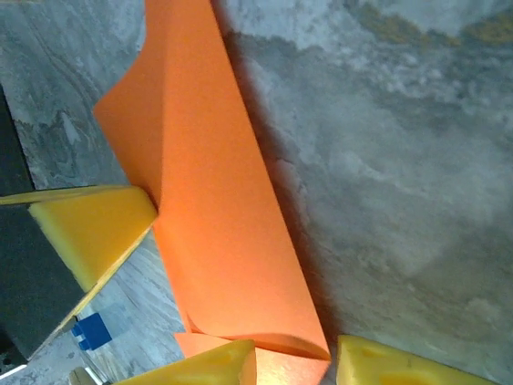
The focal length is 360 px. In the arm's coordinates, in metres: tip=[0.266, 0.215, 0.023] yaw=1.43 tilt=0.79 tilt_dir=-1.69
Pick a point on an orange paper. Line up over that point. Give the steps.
Orange paper: at (173, 119)
Where the gripper would land: (314, 340)
Error right in the picture ≈ -0.056 m
Error up in the picture ≈ 0.054 m
Picture right, in the arm's axes = (cos(yaw), sin(yaw)) = (cos(1.43), sin(1.43)) = (0.140, 0.990)
Picture up, in the arm's axes = (-sin(yaw), cos(yaw)) = (-0.990, 0.140)
Move = error right × picture right + error up × picture up = -0.056 × (0.140, 0.990) + 0.054 × (-0.990, 0.140) = (-0.061, -0.048) m
New position = tip + move = (0.266, 0.215) + (-0.061, -0.048) = (0.205, 0.167) m
Distance to move = √((-0.061)² + (-0.048)²) = 0.078 m
Lined up before the move (within 0.02 m)? 0.078 ≥ 0.02, so no
